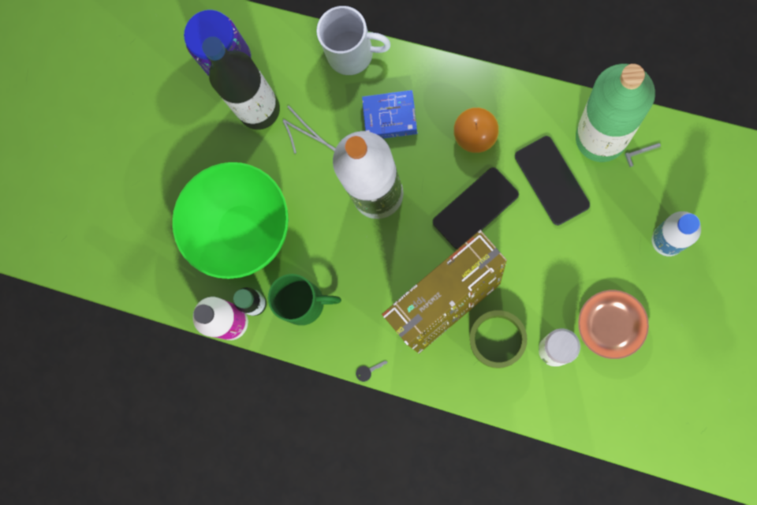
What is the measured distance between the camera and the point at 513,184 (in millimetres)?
1570

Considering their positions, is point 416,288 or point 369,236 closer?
point 416,288

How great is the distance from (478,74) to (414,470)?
42.98 inches

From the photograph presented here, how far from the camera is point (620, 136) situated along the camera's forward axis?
4.606 feet

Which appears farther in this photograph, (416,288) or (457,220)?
(457,220)

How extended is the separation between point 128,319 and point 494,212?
123.2 cm

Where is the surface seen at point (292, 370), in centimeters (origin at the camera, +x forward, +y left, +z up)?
(235.3, 22.0, -30.1)

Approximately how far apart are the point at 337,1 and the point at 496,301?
4.114 ft

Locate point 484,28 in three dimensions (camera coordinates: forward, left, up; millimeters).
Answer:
(2439, -280, 591)

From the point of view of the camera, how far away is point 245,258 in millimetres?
1587

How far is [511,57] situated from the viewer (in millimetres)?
2420

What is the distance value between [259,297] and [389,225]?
0.827ft

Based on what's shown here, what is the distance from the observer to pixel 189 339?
2.392 meters

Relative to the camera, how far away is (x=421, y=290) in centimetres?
126.5

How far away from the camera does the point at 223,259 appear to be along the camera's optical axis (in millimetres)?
1585

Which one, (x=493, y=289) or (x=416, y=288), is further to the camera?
(x=493, y=289)

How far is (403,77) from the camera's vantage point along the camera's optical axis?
1.618 m

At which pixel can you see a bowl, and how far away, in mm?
(230,220), 1606 mm
